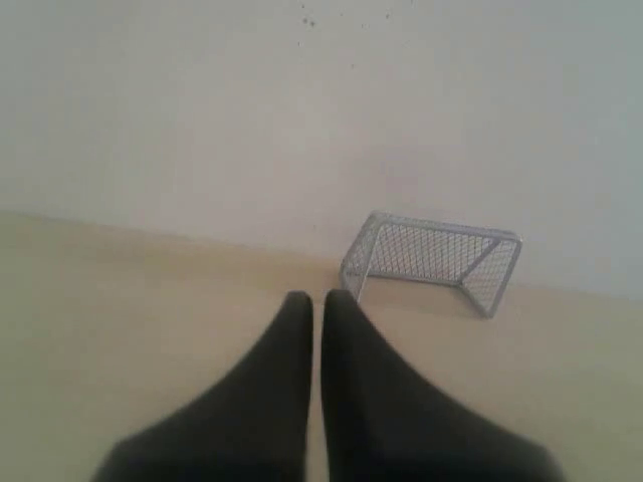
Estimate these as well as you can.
Estimate the true distance between the point at column 203, row 367 and the point at column 505, row 243.
[a] 12 cm [b] 86 cm [c] 24 cm [d] 45 cm
Answer:
d
Which is nearer in depth, the point at column 48, row 285 or the point at column 140, row 148?
[a] the point at column 48, row 285 [b] the point at column 140, row 148
Answer:
a
How far off is the point at column 505, row 243 from whoever took this picture?
[a] 152 cm [b] 330 cm [c] 70 cm
Answer:
c
Checking: how far is the point at column 140, row 148 from the point at column 152, row 392?
[a] 135 cm [b] 17 cm [c] 67 cm [d] 33 cm
Answer:
d
Can you tell how far the point at column 152, row 392 is from the camera?
[a] 25 cm [b] 42 cm
Answer:
b
Which of these two is further from the camera: the point at column 203, row 367, the point at column 477, row 34?
[a] the point at column 203, row 367 [b] the point at column 477, row 34
Answer:
b
How far from the camera would you say the point at column 20, row 310 is?
[a] 30 cm [b] 48 cm
Answer:
b
